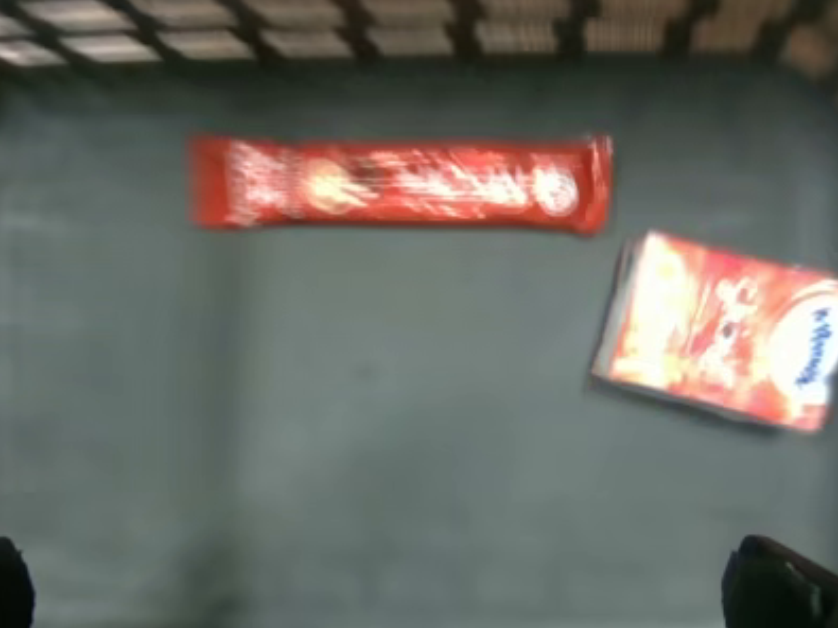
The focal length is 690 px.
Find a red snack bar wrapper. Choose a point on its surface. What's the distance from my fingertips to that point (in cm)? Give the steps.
Where the fingertips would meet: pixel (378, 576), depth ≈ 9.5 cm
Red snack bar wrapper: pixel (391, 183), depth ≈ 25.9 cm
Forward = object depth − fingertip depth = 25.9 − 9.5 = 16.4 cm
Right of the fingertips ≈ 0.3 cm
Down from the fingertips ≈ -9.0 cm
Total distance = √(forward² + right² + down²) = √(16.4² + 0.3² + (-9.0)²) = 18.7 cm
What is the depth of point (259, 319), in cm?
27.0
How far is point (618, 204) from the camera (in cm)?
25.7
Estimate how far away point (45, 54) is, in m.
0.250
